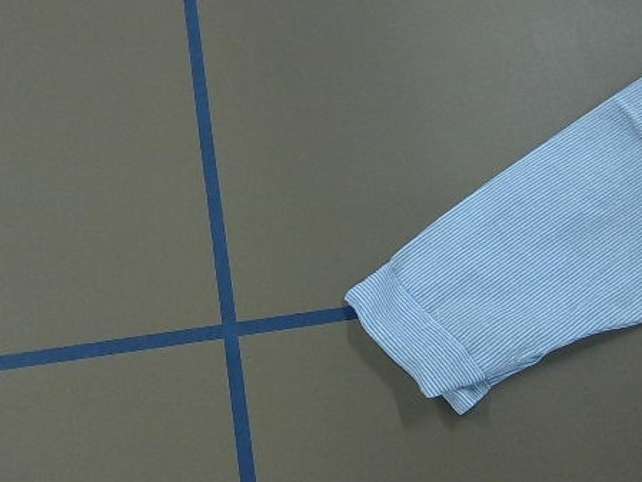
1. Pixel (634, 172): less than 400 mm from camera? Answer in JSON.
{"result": false}
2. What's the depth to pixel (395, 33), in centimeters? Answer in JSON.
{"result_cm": 56}
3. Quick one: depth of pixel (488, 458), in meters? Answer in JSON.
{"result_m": 0.45}
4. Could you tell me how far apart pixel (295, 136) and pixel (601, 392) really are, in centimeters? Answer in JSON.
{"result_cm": 30}
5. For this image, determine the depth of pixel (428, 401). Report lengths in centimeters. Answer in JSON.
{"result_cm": 46}
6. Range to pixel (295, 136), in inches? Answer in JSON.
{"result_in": 20}
